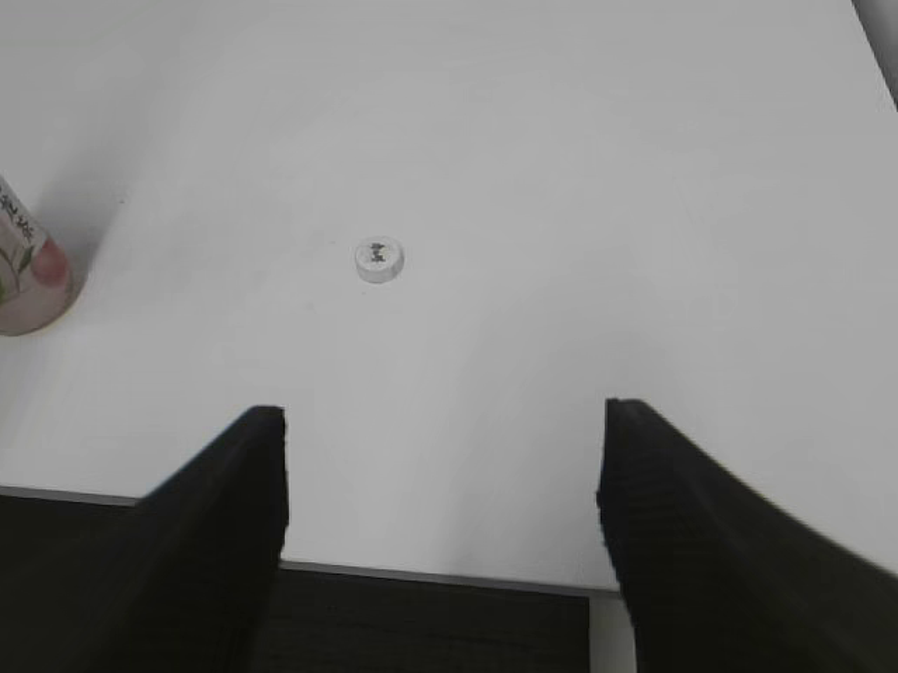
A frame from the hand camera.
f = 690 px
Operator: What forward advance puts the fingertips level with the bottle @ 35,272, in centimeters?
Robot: That'd be 27.8 cm.
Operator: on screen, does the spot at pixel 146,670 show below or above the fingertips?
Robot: The spot at pixel 146,670 appears below the fingertips in the picture.
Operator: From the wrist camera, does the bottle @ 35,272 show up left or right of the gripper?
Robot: For the bottle @ 35,272, it's left.
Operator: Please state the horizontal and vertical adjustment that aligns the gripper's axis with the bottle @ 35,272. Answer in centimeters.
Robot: Shift 22.9 cm left and 7.1 cm down.
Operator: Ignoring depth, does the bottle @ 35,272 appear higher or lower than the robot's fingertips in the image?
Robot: The bottle @ 35,272 is higher in the image.
